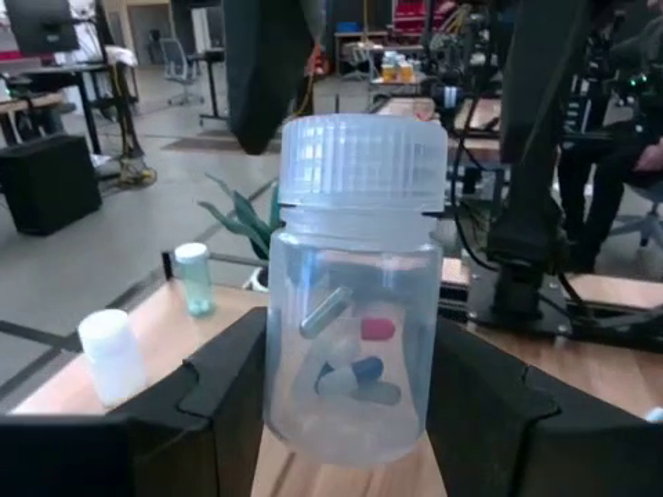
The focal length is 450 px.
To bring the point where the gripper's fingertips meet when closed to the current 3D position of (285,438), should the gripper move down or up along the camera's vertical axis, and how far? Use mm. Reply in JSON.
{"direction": "down", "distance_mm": 18}

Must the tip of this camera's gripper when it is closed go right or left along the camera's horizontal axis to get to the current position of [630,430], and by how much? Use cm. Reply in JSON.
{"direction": "right", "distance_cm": 2.6}

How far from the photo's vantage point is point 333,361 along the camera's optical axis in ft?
0.276

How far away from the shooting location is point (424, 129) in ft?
0.273

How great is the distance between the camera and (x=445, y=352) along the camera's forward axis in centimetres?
8.6

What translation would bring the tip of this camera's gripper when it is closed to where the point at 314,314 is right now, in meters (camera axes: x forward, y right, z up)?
(-0.026, -0.007, 0.008)

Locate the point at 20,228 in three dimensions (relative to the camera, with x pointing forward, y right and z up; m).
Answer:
(3.000, -2.185, 0.141)

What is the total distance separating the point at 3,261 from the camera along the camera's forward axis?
2.660m

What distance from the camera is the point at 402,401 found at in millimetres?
86

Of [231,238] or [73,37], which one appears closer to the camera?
[231,238]

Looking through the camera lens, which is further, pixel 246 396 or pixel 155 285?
pixel 155 285

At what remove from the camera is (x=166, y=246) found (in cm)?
280.5

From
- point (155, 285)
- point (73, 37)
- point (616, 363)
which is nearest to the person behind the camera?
point (616, 363)

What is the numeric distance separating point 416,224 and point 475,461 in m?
0.042

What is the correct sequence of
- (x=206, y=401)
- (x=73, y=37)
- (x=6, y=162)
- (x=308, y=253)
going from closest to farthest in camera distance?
1. (x=206, y=401)
2. (x=308, y=253)
3. (x=6, y=162)
4. (x=73, y=37)

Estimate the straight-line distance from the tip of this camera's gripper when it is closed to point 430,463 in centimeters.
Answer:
37.3

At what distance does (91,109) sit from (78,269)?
2278 millimetres

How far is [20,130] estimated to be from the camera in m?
3.295

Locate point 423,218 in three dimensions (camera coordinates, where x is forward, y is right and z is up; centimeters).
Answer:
(8.4, 1.7, 0.6)

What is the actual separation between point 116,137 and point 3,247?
2.039 meters

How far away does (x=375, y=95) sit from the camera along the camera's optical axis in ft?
7.066

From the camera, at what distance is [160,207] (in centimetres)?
340.3

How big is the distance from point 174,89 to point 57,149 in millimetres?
3578

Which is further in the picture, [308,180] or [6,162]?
[6,162]

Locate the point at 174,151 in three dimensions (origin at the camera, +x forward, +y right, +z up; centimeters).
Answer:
(481.3, -171.9, 106.5)

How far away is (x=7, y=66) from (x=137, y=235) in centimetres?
188.6

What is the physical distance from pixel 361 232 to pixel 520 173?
535 mm
